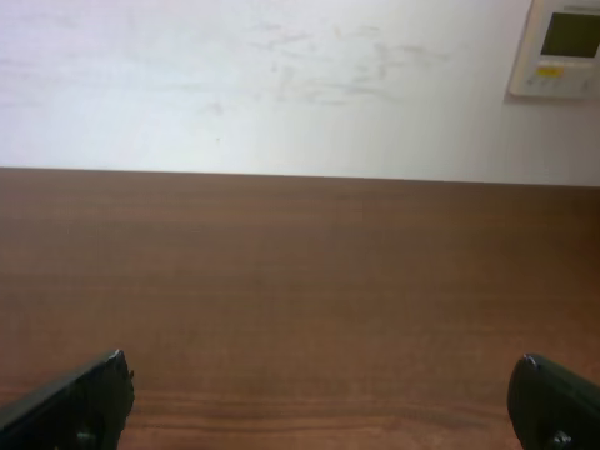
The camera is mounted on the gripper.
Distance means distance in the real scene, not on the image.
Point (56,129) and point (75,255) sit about 25 cm from each other.
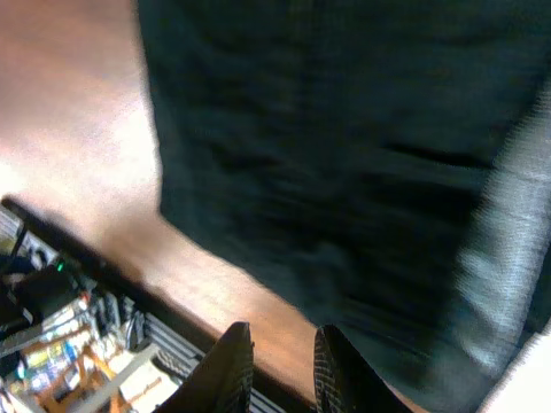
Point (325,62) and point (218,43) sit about 8 cm from each other.
